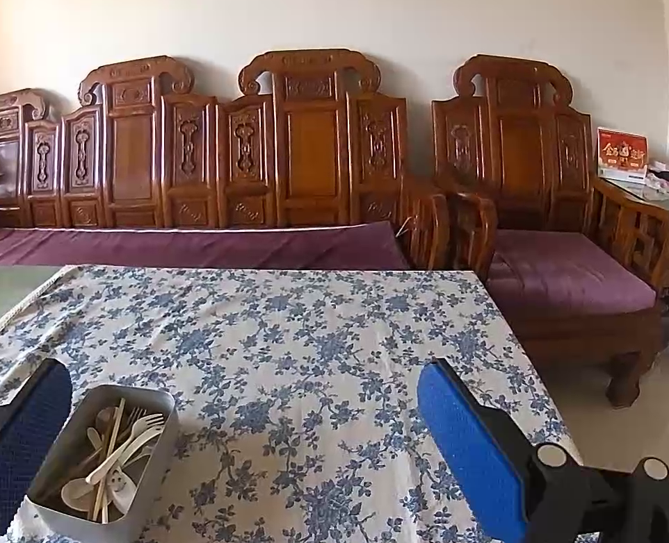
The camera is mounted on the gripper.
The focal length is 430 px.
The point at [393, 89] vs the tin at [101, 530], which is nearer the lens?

the tin at [101, 530]

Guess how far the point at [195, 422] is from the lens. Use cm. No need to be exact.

51 cm

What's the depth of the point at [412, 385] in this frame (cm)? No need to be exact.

60 cm

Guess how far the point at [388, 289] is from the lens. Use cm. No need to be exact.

87 cm

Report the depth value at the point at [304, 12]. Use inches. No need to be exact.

55 in

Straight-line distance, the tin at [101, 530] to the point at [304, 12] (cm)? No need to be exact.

162 cm

